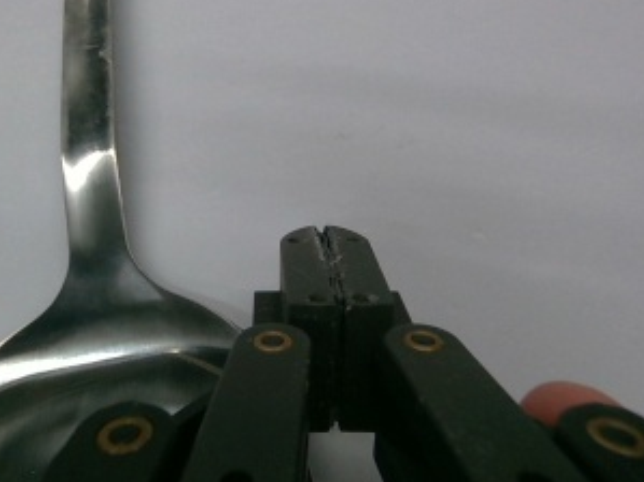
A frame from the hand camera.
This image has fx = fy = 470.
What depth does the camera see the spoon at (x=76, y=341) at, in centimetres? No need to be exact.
10 centimetres
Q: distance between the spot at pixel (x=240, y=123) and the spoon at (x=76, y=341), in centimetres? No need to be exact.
8 centimetres
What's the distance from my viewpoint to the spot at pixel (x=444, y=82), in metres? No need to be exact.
0.16 metres
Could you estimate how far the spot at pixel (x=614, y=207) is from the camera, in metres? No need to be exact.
0.14 metres
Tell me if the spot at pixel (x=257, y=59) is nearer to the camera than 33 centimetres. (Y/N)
Y
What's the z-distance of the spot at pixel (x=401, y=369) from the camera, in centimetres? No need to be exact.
7 centimetres
